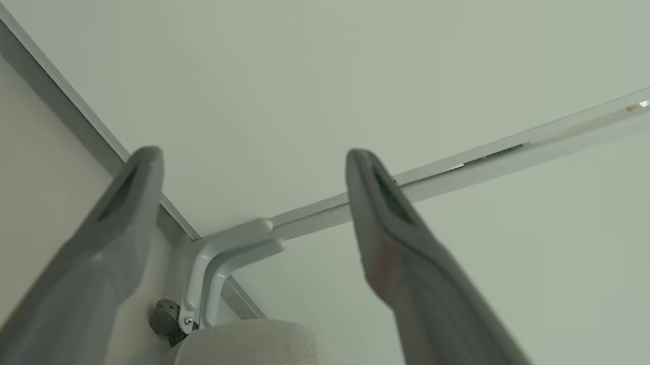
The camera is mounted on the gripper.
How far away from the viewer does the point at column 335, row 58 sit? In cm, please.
71.4
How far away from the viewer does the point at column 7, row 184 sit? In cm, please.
59.8
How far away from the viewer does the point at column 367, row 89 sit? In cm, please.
76.0
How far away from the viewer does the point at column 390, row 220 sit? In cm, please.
8.8
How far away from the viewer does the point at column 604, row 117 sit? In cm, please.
85.8
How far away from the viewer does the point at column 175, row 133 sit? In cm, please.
77.4
